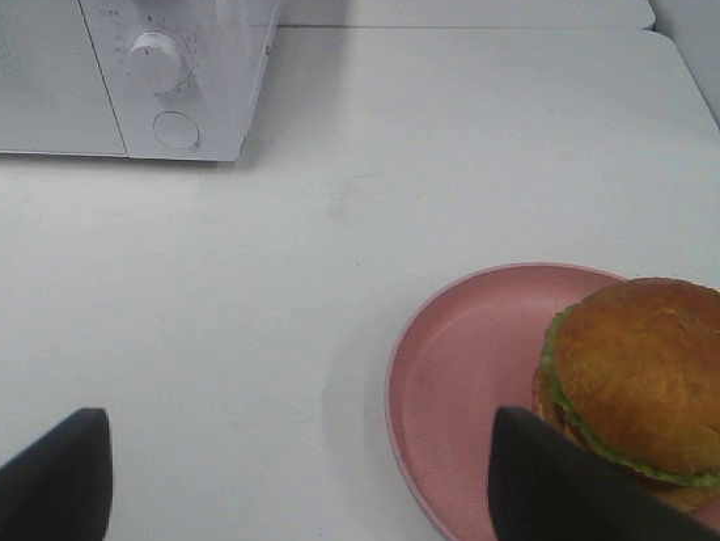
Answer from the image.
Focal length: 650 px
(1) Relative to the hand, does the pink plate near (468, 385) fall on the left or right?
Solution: Right, judging by the image.
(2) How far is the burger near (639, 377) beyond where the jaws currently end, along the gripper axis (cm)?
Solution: Approx. 15.7cm.
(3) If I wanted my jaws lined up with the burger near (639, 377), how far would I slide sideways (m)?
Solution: From here, 0.155m right.
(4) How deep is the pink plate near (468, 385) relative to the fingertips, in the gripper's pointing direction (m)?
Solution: Looks like 0.249m.
